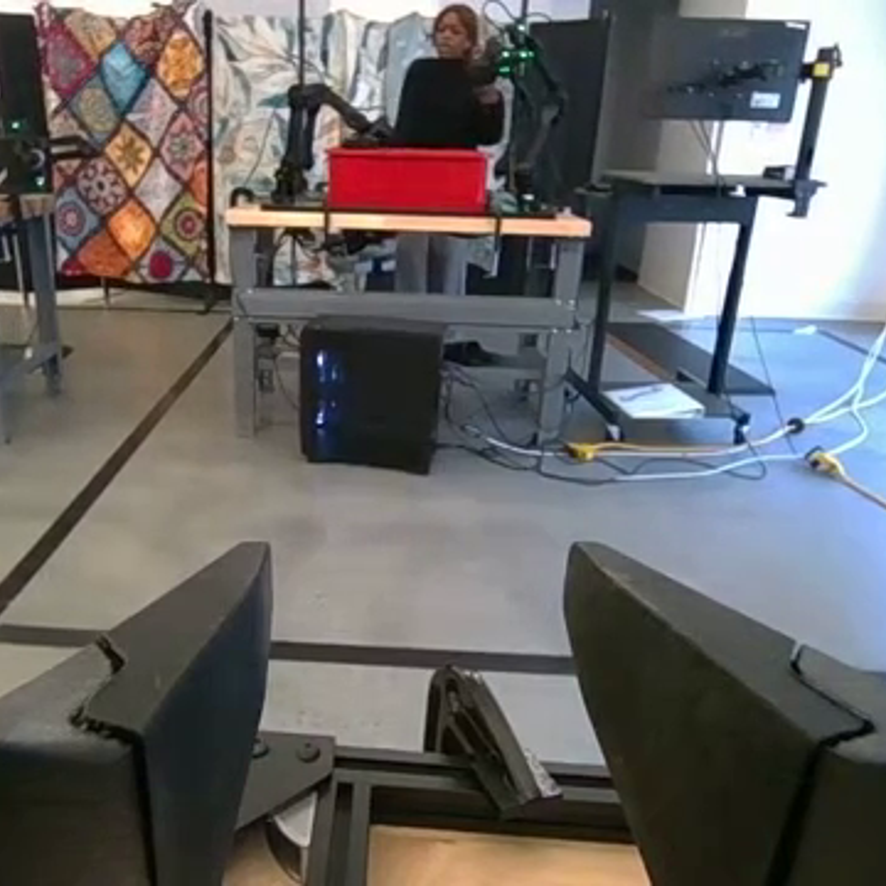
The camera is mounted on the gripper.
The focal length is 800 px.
Q1. depth of the red box
Use feet.
A1. ~8.8 ft

Q2. What's the actual width across the red box in feet?
A2. ~0.7 ft

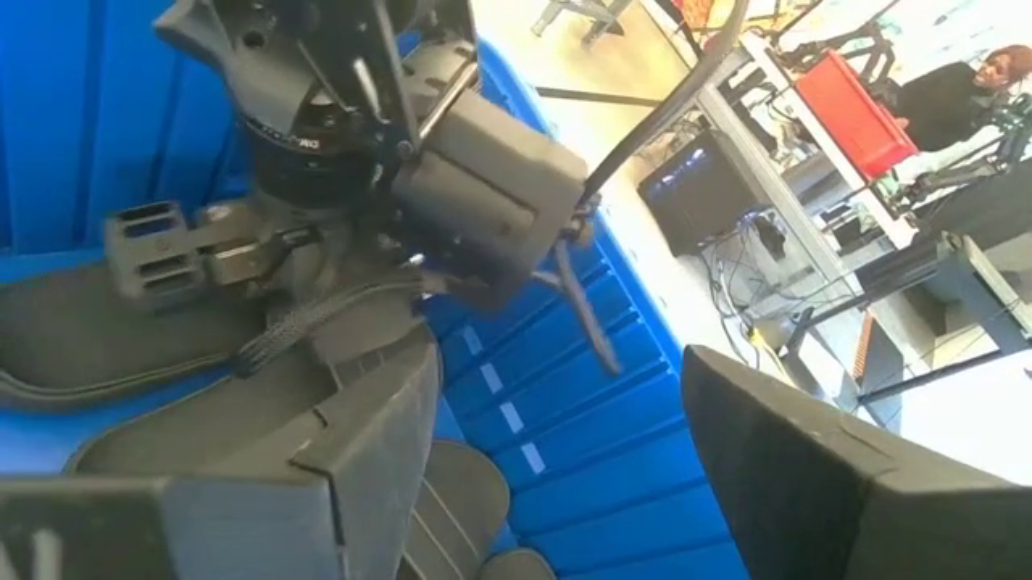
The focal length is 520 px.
Q3. depth of the red box
Use feet.
A3. ~7.6 ft

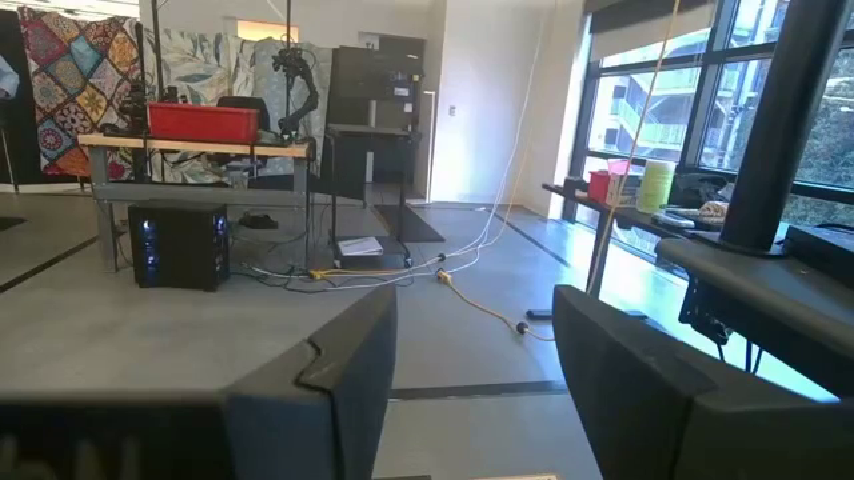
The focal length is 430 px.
Q4. depth of the red box @ column 182, row 122
Use feet.
A4. ~8.2 ft

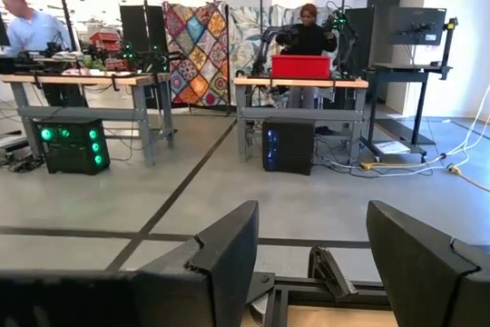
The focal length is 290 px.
Q5. depth of the red box @ column 302, row 67
Use feet.
A5. ~8.8 ft

